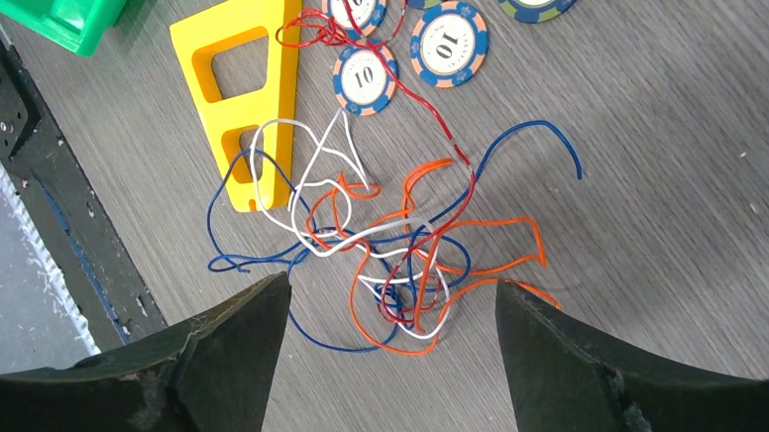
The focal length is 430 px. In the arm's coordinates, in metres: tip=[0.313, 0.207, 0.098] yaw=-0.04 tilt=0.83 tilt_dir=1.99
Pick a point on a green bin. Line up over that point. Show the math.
Green bin: at (73, 22)
Going straight down, the gripper lands at: (464, 248)
Offset right in the picture ≈ -0.261 m
Offset up in the picture ≈ 0.138 m
Picture right, in the arm's axes = (cos(yaw), sin(yaw)) = (cos(-0.04), sin(-0.04)) = (0.999, -0.040)
Picture up, in the arm's axes = (-sin(yaw), cos(yaw)) = (0.040, 0.999)
Move = offset right * picture right + offset up * picture up = -0.261 * (0.999, -0.040) + 0.138 * (0.040, 0.999) = (-0.255, 0.148) m
Goal = tip + move = (0.313, 0.207) + (-0.255, 0.148) = (0.058, 0.355) m
Distance to move = sqrt((-0.255)^2 + 0.148^2) = 0.295 m
Lined up before the move (within 0.02 m)? 0.295 >= 0.02, so no
